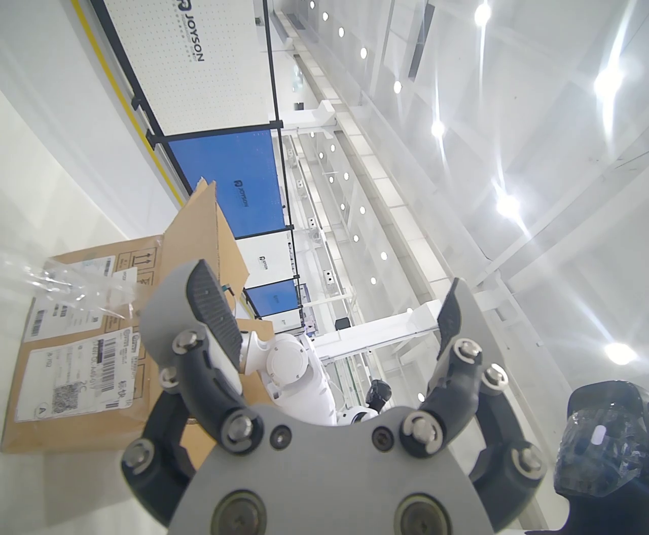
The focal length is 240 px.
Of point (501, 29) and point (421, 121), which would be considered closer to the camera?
point (501, 29)

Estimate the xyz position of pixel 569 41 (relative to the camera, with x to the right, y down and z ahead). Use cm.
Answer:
(277.4, -264.4, 236.2)

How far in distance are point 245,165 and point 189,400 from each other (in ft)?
8.87

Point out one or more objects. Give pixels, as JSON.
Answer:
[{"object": "clear plastic bag", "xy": [56, 284]}]

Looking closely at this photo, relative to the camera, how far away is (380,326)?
558.3cm

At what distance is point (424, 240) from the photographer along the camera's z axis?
17.280 ft

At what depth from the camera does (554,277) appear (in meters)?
3.32

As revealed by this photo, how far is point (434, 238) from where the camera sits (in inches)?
203.05

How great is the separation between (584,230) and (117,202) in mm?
4760

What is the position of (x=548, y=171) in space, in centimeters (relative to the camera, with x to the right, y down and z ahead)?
(291.0, -128.7, 307.7)

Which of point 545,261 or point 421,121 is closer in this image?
point 545,261

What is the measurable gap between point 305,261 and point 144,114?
204.93 inches

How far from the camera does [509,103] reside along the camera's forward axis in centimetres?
326.3

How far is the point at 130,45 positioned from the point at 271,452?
2.56 meters

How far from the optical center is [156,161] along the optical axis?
81.53 inches

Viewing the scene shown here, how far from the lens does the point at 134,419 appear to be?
0.700 ft

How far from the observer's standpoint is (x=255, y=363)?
425mm

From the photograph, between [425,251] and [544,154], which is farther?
[425,251]
